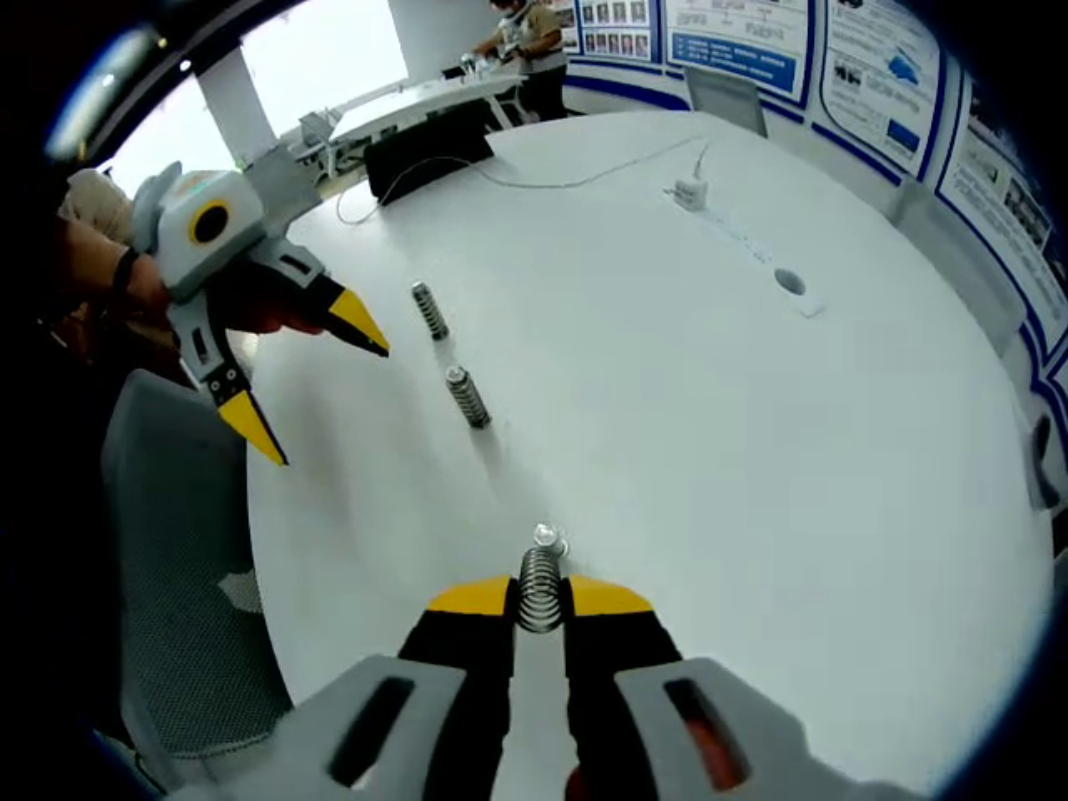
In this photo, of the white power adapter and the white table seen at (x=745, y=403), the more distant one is the white power adapter.
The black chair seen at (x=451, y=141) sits 458 mm from the camera.
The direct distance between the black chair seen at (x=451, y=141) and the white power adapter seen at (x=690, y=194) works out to 409 mm.
